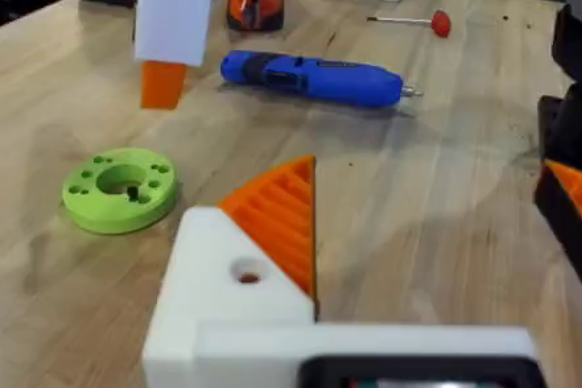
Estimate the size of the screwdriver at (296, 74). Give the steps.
Physical span ≈ 23.7 cm
Opposite edges: (220, 64), (422, 93)
Apparent span = sqrt((422 - 220)^2 + (93 - 64)^2) = 204 px
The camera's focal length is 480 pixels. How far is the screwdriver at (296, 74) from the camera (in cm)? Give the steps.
Distance from the camera = focal length * physical span / apparent span = 480 * 23.7 / 204 = 55.8 cm
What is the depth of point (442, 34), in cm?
70.7
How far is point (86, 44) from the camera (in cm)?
62.1
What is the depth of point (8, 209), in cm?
38.4
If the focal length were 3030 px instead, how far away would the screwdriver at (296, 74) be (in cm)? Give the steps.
Distance from the camera = focal length * physical span / apparent span = 3030 * 23.7 / 204 = 352.0 cm
